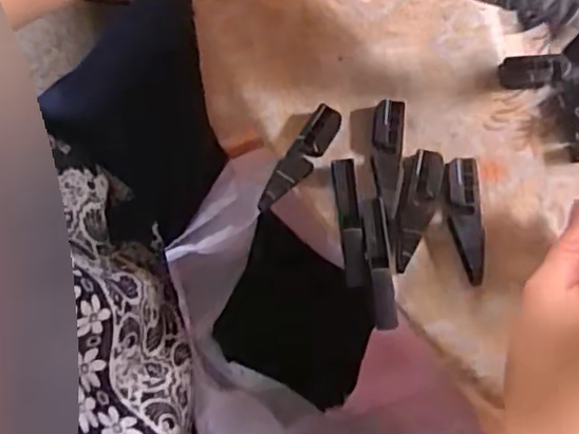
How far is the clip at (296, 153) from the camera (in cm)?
33.7
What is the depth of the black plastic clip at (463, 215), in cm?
33.1
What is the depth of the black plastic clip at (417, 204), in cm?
33.3
